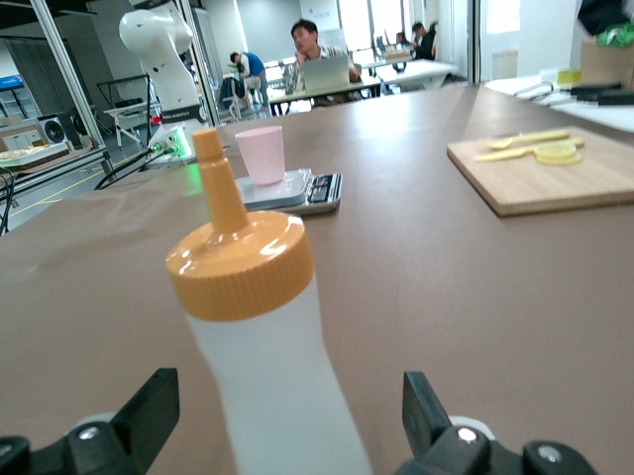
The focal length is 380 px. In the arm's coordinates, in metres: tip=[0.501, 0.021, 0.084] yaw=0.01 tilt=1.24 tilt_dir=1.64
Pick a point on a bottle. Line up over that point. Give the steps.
Bottle: pixel (241, 272)
Where the gripper would land: (294, 378)
Error right in the image ~ -0.001 m
Error up in the image ~ -0.018 m (as if seen from straight overhead; perspective puts the point's pixel above the landing spot)
Image right, in the arm's axes = (cos(yaw), sin(yaw)) = (cos(0.01), sin(0.01)) = (1.000, 0.010)
Image up, in the arm's axes = (-sin(yaw), cos(yaw)) = (-0.010, 1.000)
Move = error right * image right + error up * image up = -0.001 * (1.000, 0.010) + (-0.018) * (-0.010, 1.000) = (-0.001, -0.018) m
Goal = tip + move = (0.501, 0.021) + (-0.001, -0.018) = (0.500, 0.003) m
Length of the move = sqrt((-0.001)**2 + (-0.018)**2) = 0.018 m
Lined up to begin with (within 0.02 m)? 0.018 < 0.02, so yes
